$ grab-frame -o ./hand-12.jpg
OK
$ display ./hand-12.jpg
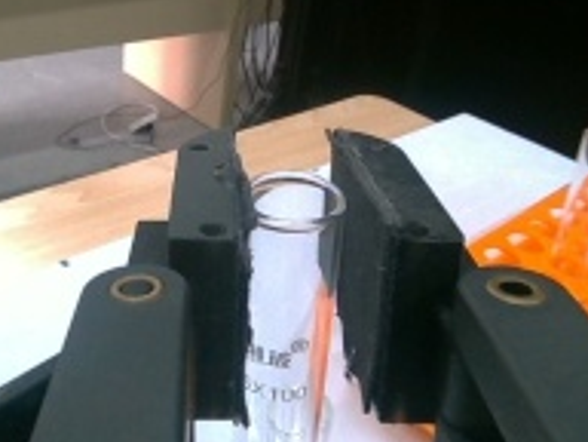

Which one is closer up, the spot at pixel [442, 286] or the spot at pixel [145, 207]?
spot at pixel [442, 286]
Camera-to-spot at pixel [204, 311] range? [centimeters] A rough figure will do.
8
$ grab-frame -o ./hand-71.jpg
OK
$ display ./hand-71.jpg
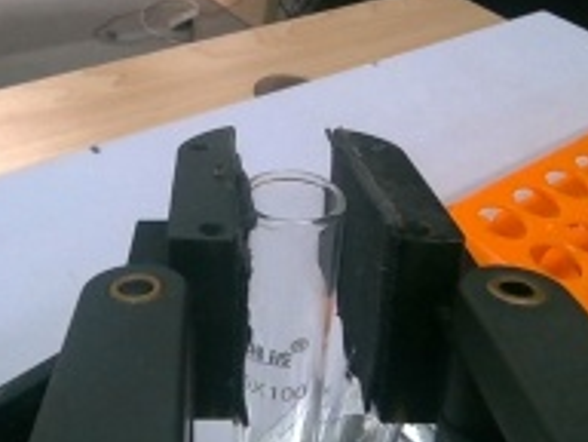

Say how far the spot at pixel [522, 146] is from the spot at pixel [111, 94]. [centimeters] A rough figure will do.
24
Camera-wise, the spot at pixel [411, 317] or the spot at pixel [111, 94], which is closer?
spot at pixel [411, 317]
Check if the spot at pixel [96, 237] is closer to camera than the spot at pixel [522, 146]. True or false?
true
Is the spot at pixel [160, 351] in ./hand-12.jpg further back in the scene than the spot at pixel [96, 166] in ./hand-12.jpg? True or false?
false
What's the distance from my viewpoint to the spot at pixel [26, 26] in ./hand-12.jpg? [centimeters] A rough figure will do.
144
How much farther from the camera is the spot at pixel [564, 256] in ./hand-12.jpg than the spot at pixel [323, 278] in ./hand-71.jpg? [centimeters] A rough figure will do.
25
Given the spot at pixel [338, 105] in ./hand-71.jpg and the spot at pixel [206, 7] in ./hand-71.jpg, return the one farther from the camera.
spot at pixel [206, 7] in ./hand-71.jpg
